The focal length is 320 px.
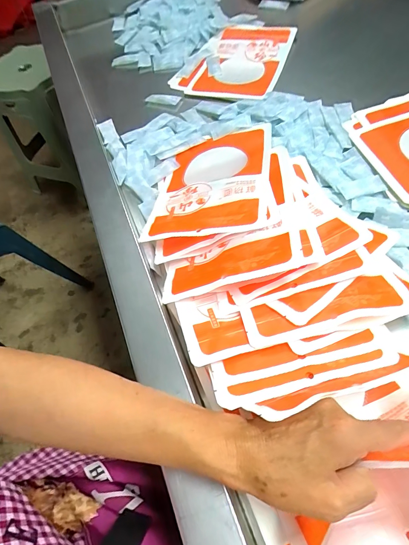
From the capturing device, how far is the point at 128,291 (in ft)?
1.186

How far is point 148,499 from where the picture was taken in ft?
1.230

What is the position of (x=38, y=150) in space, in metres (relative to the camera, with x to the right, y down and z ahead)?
(-0.712, -0.522, 1.386)

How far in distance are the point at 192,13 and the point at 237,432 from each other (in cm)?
88.7

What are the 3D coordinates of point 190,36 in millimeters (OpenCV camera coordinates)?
(-30, -516, 708)

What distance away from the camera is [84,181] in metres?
0.463

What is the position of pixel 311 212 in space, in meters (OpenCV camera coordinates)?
(0.134, -0.075, 0.405)

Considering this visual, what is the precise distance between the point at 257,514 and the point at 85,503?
0.576 ft

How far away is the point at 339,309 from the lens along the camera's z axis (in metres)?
0.311

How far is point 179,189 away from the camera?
1.595 ft

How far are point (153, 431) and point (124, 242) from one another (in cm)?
22.8

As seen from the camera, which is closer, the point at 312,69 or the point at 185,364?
the point at 185,364

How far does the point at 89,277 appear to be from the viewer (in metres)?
1.257

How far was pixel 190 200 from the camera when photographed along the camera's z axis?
452 mm

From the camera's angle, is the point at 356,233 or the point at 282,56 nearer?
the point at 356,233

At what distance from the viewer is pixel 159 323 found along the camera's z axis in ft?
1.165

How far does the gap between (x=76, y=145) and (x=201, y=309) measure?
0.360 metres

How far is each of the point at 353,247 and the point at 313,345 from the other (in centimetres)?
12.0

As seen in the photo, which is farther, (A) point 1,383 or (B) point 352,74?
(B) point 352,74

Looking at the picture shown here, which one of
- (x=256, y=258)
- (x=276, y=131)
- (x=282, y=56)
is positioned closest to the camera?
(x=256, y=258)

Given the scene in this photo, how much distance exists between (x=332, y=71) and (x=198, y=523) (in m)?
0.707

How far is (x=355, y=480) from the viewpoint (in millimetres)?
218

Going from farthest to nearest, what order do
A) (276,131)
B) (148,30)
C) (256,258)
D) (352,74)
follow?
(148,30), (352,74), (276,131), (256,258)
